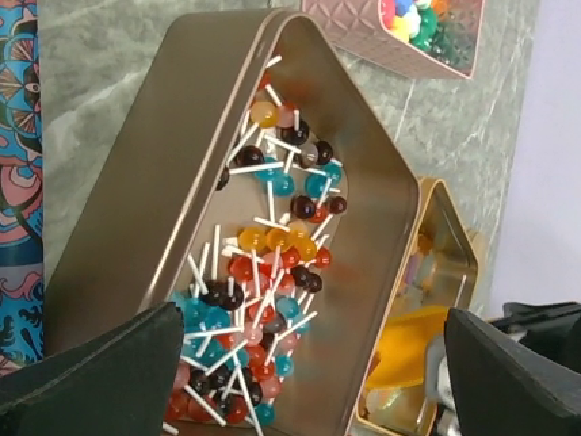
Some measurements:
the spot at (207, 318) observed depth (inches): 10.6
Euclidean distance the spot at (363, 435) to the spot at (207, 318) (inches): 9.5
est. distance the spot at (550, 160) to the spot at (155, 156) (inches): 29.2
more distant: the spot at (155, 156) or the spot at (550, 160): spot at (550, 160)
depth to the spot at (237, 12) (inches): 8.6
